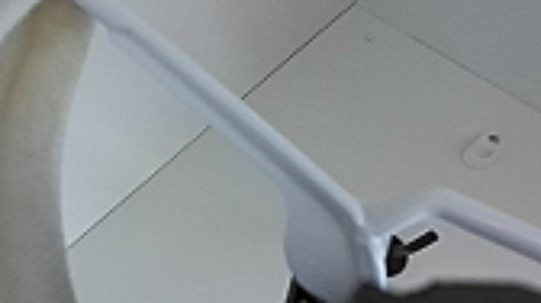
lens-to-spot at pixel x=355, y=191 distance - 28 cm
depth of the spot at pixel x=452, y=149 - 27 cm
estimated 3D distance, the spot at pixel x=523, y=198 to the spot at pixel x=452, y=149 - 7 cm
depth of the spot at pixel x=523, y=198 - 25 cm
